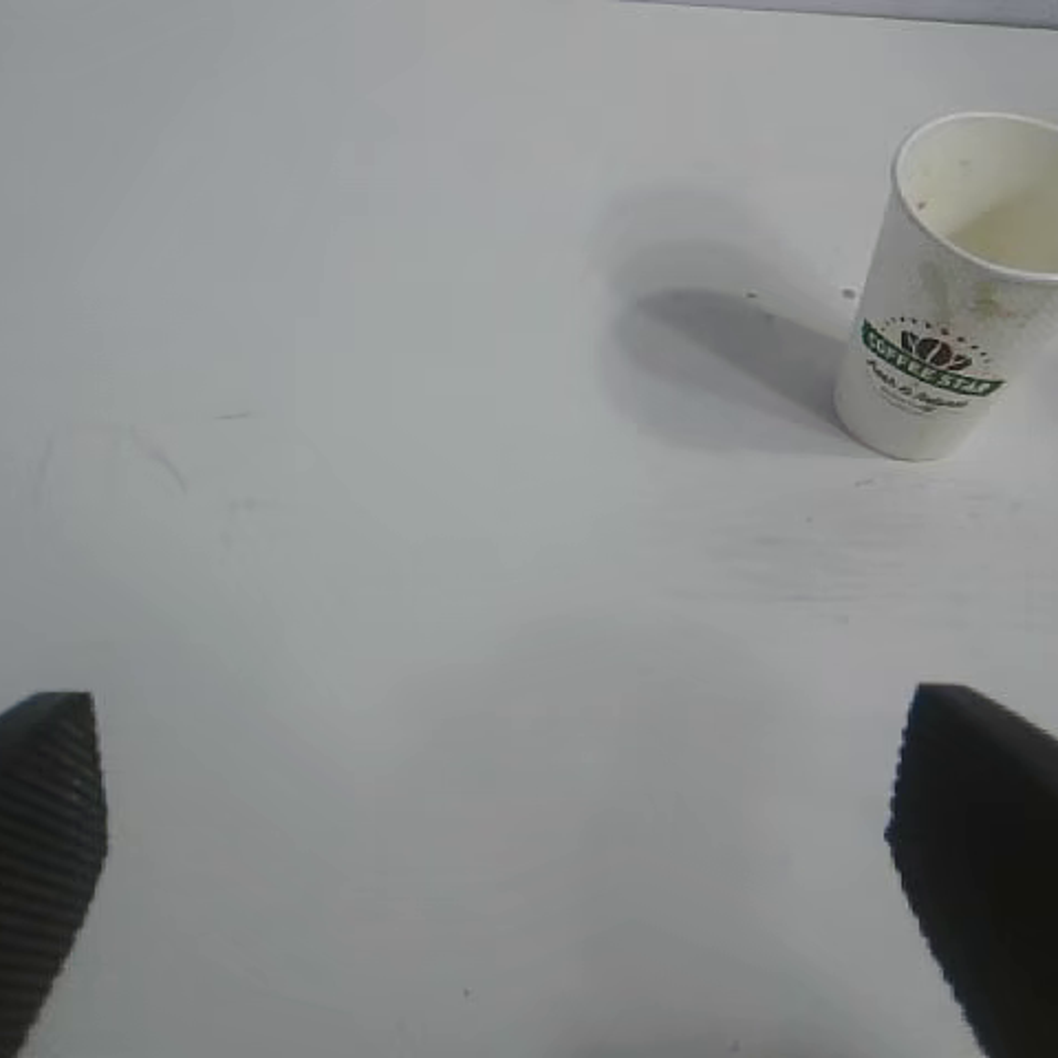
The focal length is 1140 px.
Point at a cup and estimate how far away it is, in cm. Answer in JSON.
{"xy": [1012, 214], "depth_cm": 44.7}
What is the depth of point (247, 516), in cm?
43.5
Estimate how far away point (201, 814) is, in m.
0.367
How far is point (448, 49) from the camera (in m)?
0.627
